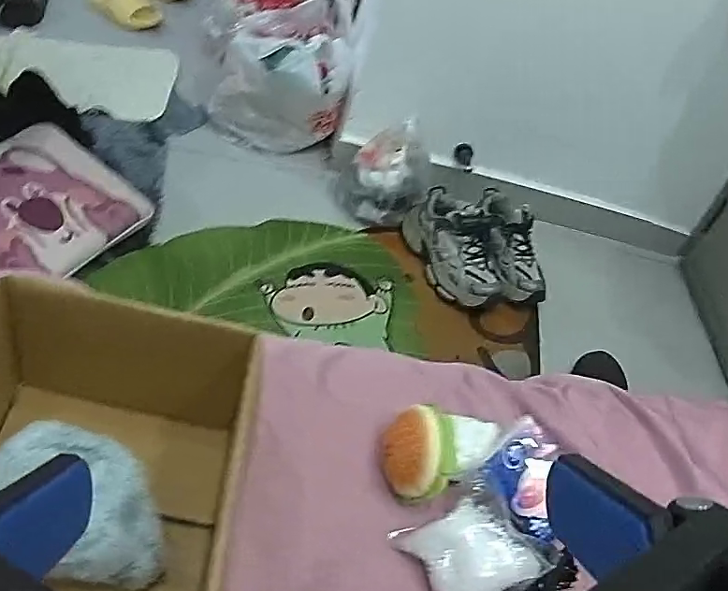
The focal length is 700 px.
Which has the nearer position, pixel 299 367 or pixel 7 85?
pixel 299 367

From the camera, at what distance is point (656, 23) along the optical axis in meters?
1.203

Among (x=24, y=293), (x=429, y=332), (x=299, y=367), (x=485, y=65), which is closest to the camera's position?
(x=24, y=293)

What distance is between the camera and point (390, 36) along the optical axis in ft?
4.125

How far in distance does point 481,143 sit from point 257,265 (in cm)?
56.1

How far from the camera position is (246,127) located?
4.422 ft

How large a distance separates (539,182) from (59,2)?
131.7 centimetres

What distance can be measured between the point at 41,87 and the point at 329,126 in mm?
577

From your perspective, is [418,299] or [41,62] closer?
[418,299]

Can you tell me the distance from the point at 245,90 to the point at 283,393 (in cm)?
96.6

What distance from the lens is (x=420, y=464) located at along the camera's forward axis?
1.329ft

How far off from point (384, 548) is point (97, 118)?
1166 millimetres

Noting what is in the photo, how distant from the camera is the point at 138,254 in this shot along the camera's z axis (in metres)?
1.076

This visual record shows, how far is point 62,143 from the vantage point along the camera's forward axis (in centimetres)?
107.9

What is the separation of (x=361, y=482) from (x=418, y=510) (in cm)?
4.0

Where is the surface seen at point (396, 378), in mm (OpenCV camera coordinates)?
(23, 57, 481)

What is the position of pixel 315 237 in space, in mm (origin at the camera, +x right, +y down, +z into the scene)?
(-86, -103, 1245)

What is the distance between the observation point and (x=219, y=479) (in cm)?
38.2

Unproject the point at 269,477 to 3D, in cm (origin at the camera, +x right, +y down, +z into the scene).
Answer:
(-5.6, 10.9, 40.4)

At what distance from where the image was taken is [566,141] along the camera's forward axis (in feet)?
4.611

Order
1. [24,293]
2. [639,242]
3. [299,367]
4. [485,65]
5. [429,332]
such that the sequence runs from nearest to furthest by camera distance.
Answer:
[24,293], [299,367], [429,332], [485,65], [639,242]

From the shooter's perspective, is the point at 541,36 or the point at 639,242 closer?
the point at 541,36

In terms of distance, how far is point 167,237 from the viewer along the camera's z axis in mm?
1144
